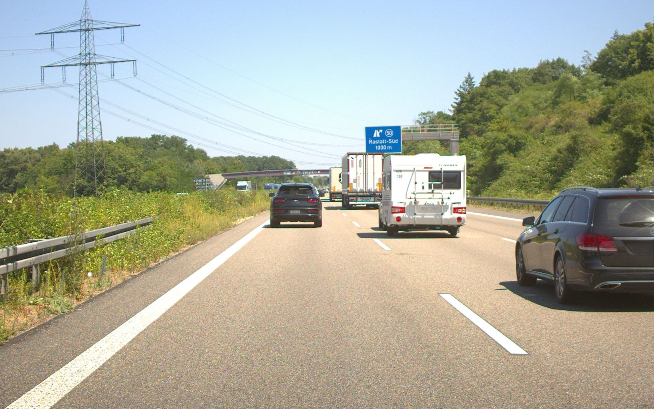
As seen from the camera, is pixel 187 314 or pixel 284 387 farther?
pixel 187 314

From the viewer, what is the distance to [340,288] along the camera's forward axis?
17.4 meters

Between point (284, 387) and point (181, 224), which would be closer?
point (284, 387)

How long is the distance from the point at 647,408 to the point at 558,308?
6.54 meters

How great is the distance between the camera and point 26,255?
1430 centimetres

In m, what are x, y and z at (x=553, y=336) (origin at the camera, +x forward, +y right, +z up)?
(11.91, 2.33, -1.38)

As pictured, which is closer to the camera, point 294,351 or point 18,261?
point 294,351

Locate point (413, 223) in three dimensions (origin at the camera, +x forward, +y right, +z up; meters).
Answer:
(33.40, 2.54, -0.65)

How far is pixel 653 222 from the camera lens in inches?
503

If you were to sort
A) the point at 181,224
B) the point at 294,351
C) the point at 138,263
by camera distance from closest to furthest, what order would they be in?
the point at 294,351 < the point at 138,263 < the point at 181,224

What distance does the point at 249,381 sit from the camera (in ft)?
30.0

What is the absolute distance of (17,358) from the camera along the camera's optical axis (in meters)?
10.5

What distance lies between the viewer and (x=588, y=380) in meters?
9.23

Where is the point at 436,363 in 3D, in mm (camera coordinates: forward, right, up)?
(10064, 965, -1399)

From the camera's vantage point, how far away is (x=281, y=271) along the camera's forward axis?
826 inches

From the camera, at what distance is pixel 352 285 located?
17.8 meters

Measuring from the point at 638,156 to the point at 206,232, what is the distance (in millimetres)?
38075

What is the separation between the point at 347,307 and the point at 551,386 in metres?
5.99

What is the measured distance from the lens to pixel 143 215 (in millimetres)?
25869

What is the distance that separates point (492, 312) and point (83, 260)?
567 cm

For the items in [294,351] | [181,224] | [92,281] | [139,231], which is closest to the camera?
[294,351]

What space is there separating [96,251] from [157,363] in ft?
32.6

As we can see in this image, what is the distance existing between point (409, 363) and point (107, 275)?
10391 millimetres
